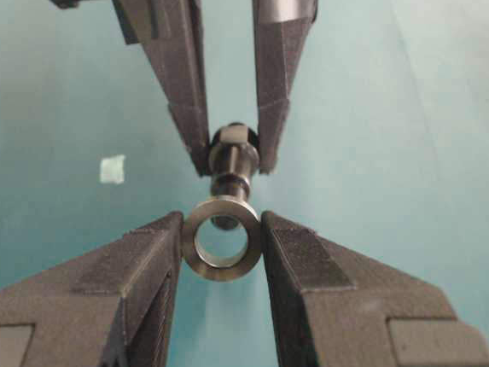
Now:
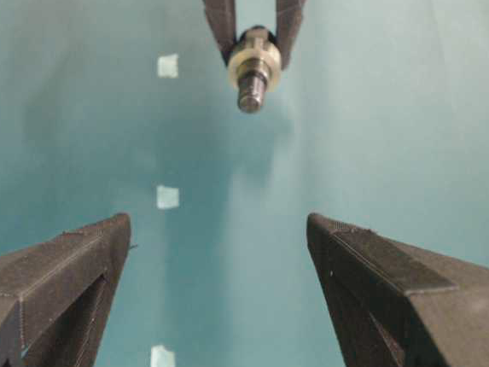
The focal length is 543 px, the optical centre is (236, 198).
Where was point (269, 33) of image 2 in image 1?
[249, 132]
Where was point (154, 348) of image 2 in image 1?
out of view
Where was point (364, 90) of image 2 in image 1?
[361, 187]
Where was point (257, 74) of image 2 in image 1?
[235, 184]
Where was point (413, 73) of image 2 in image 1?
[414, 167]
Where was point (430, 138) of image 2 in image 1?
[441, 244]
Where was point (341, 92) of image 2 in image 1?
[334, 191]
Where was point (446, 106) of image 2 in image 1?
[456, 204]
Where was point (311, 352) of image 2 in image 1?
out of view
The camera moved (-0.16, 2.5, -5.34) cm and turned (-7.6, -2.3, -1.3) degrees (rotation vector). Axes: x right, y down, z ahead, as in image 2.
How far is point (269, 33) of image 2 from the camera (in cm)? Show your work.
Same point in image 1: (249, 132)
Lens distortion: small
Corrected for the turn = (249, 132) rotated by (7.6, 2.3, 1.3) degrees = (274, 58)
Shift in y = 58 - 33 = 25 px
Pixels from centre = 58 - 198 = -140 px
Depth = (focal length * move down - pixels from centre * move ahead) / shift = (543 * 2.5 - (-140) * (-5.34)) / 25 = (1357.5 - 747.6) / 25 = 609.9 / 25 = 24.4 cm
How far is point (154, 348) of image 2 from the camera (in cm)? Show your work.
Same point in image 1: out of view, so can't triangulate
Estimated depth: about 25.8 cm
